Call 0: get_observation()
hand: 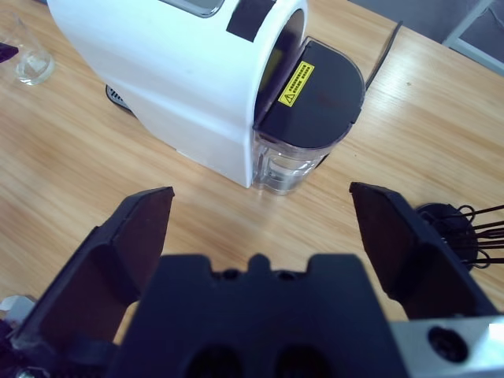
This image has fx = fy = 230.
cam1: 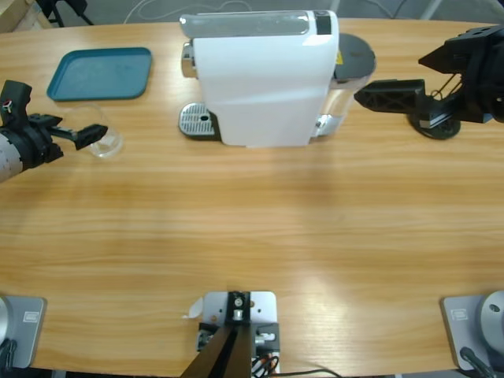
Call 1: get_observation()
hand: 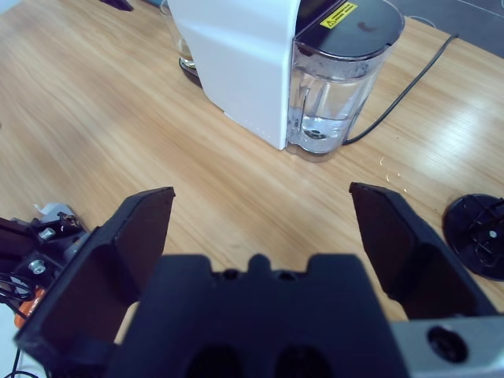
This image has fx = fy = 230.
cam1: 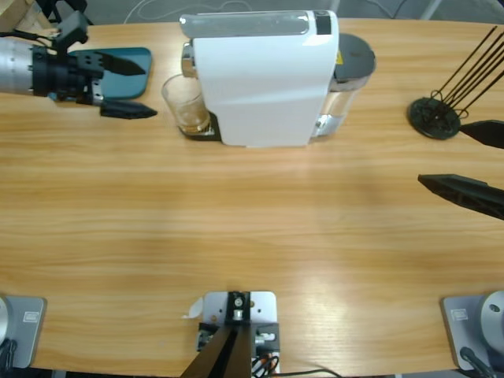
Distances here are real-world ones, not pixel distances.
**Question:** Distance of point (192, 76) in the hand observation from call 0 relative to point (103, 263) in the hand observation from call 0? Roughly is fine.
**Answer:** approximately 15cm

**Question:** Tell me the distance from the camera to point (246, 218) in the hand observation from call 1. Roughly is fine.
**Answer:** approximately 32cm

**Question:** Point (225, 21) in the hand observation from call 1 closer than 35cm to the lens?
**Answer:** yes

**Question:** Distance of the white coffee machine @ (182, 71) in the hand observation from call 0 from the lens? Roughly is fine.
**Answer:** approximately 17cm

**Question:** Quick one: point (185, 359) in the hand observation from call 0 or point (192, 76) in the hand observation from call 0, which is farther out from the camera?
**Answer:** point (192, 76) in the hand observation from call 0

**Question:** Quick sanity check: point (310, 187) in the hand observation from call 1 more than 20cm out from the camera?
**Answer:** yes

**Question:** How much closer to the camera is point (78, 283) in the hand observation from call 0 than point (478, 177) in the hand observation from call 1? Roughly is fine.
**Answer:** 26cm

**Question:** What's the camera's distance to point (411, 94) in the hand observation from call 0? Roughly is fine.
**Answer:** approximately 40cm

